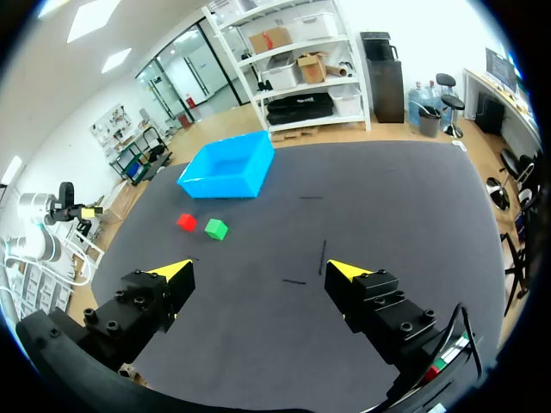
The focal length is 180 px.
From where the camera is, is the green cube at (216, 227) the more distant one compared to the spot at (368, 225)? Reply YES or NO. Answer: YES
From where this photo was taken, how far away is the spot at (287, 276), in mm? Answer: 263
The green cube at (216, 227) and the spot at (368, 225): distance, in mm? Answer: 281
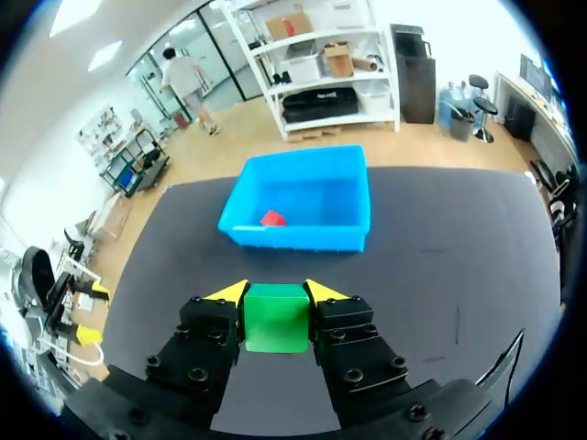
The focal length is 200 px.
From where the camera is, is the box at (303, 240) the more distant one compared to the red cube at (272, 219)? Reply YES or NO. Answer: NO
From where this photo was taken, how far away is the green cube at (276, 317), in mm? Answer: 86
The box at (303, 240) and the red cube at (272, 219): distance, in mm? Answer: 74
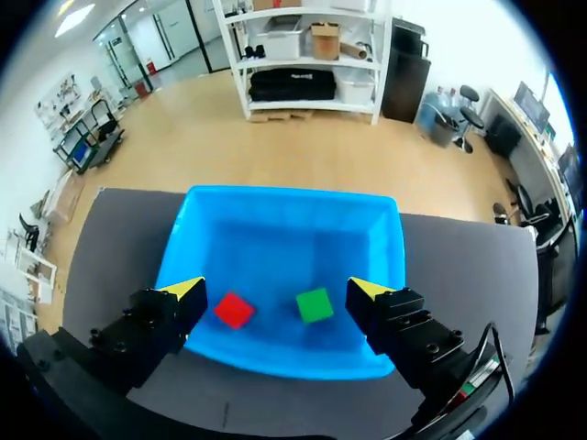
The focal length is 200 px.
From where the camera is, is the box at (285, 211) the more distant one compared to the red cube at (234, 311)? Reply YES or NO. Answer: YES
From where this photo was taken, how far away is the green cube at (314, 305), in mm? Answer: 178
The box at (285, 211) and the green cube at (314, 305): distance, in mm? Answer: 105
